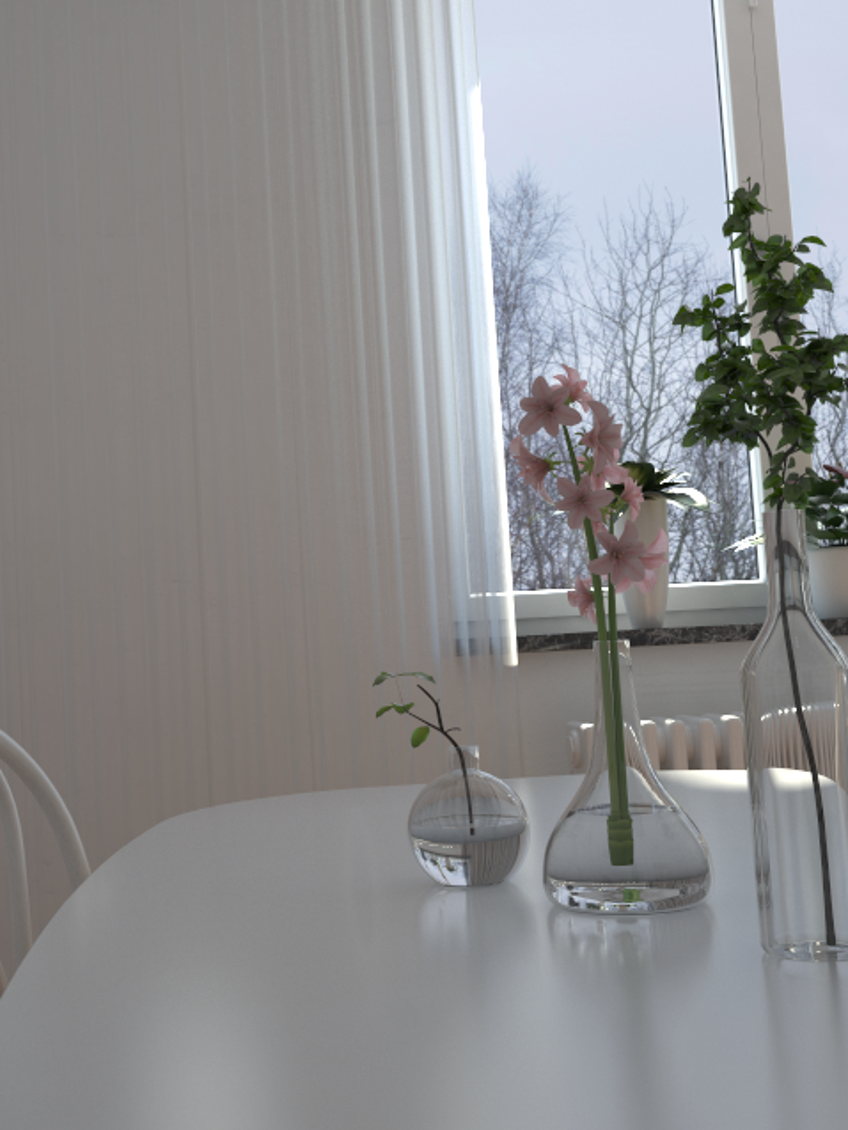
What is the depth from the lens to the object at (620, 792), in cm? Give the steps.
Edges: (575, 369), (620, 911)
Physical span parallel to the image plane ≈ 35.3 cm
Span in pixels = √((620 − 575)² + (911 − 369)²) = 544 px
Focal length ≈ 1570 px
Depth = focal length × physical span ÷ span in pixels = 1570 × 35.3 ÷ 544 = 101.9 cm
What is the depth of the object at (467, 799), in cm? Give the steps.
Edges: (425, 673), (482, 885)
Physical span parallel to the image plane ≈ 15.7 cm
Span in pixels = √((482 − 425)² + (885 − 673)²) = 220 px
Depth = focal length × physical span ÷ span in pixels = 1570 × 15.7 ÷ 220 = 112.0 cm
